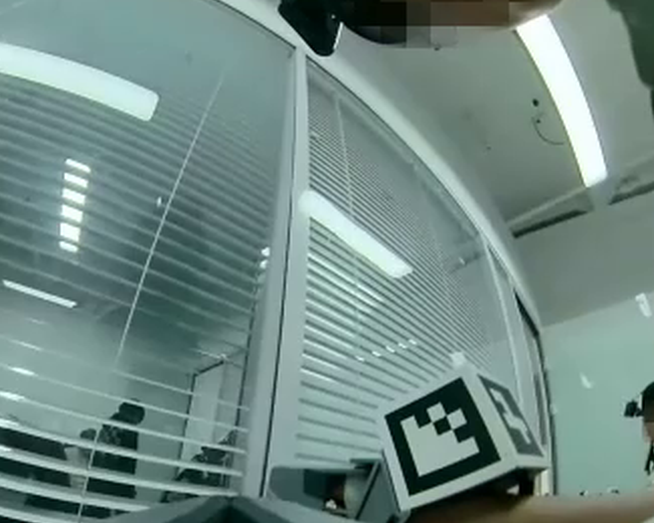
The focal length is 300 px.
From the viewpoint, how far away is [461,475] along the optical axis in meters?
0.132

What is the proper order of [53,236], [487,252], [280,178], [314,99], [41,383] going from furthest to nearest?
[487,252], [314,99], [280,178], [53,236], [41,383]

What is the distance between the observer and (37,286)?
195 millimetres

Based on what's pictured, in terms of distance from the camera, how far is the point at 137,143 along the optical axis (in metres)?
0.361

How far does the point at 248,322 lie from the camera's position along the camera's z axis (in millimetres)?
350

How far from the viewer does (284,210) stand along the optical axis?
48.3 cm

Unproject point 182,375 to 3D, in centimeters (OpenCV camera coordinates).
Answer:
(-14.0, 10.8, 25.9)

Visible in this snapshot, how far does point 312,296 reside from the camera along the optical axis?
44.8cm

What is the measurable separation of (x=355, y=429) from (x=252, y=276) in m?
0.257

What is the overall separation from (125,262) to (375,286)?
435mm

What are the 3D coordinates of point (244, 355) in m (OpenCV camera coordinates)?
(-0.091, 0.104, 0.324)

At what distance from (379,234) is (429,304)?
0.203 m

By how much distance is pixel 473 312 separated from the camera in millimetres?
956

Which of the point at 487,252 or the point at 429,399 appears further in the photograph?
the point at 487,252

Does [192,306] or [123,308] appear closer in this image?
[123,308]

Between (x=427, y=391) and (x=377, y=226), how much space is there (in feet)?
1.842

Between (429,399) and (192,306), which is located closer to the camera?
(429,399)

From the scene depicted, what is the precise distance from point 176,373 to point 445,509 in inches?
9.94

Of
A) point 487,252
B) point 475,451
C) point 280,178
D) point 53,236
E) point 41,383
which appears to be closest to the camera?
point 475,451

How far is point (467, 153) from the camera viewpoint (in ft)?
7.428

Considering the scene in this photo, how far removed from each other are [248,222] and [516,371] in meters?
1.109

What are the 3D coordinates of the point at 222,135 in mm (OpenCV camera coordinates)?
(-159, -214, 489)

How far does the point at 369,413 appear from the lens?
42.7 cm
